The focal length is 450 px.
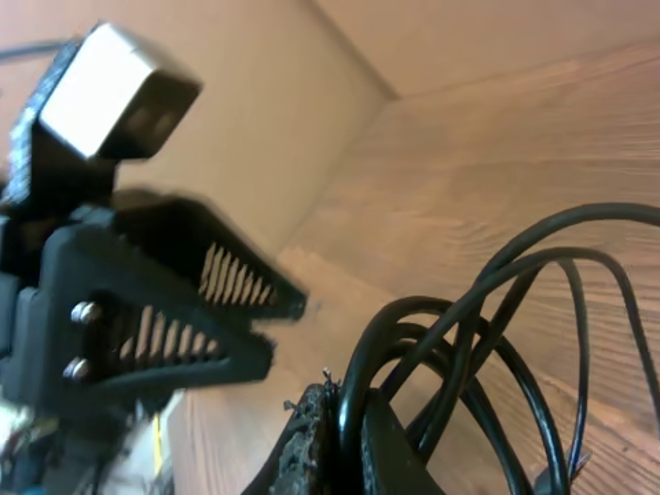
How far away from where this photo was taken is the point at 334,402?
0.084 metres

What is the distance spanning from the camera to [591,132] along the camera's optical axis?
0.445m

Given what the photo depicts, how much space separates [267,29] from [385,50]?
0.793 ft

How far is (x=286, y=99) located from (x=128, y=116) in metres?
0.801

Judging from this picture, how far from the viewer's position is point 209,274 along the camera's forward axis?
22.4 cm

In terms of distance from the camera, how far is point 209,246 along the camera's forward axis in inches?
8.97

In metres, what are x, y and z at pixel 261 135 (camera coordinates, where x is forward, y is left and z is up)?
(0.916, 0.136, 0.228)

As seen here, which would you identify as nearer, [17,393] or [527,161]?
[17,393]

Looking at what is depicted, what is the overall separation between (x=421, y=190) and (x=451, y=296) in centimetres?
22.5

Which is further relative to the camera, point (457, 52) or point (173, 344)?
point (457, 52)

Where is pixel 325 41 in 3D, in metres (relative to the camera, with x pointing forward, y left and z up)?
(0.928, 0.008, 0.429)

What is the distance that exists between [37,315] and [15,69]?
784 mm

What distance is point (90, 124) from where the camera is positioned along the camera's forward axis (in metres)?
0.162

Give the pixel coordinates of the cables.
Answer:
(525, 303)

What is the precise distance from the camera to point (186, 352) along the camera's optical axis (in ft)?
0.541

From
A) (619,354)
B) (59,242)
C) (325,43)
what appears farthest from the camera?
(325,43)

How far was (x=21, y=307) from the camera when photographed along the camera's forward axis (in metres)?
0.151

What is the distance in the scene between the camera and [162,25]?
2.674 ft
